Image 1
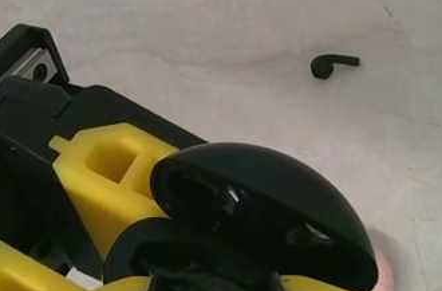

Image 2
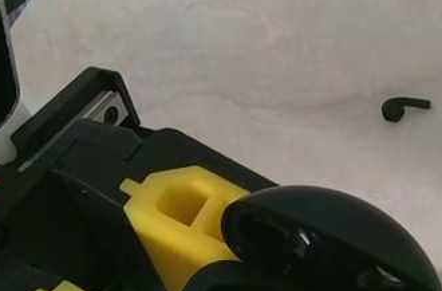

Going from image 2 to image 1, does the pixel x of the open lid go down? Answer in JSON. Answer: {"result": "yes"}
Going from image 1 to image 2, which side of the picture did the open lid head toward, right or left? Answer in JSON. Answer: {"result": "right"}
